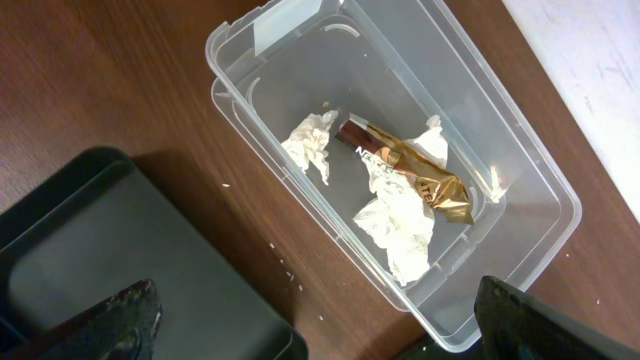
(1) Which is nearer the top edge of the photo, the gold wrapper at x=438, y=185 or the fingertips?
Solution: the gold wrapper at x=438, y=185
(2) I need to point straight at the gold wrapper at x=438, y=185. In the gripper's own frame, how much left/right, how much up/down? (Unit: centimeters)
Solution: right by 11.9 centimeters; down by 7.6 centimeters
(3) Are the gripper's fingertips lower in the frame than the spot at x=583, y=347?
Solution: no
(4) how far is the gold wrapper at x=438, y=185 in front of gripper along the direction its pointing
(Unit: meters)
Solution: 0.223 meters
